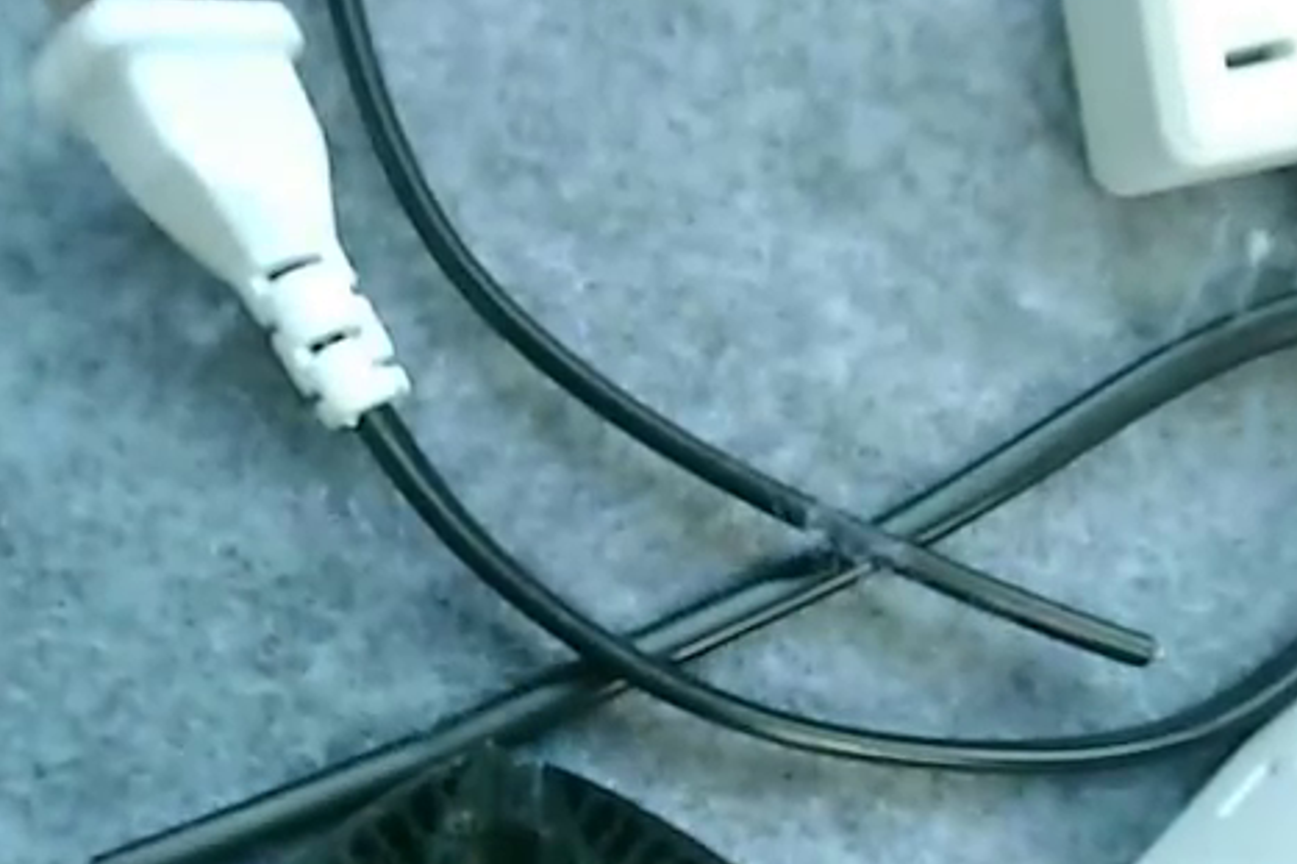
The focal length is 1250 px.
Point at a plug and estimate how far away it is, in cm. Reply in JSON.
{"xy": [170, 76], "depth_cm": 10.5}
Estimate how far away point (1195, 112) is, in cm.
11.5
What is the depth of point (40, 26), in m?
0.121
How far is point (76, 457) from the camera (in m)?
0.117
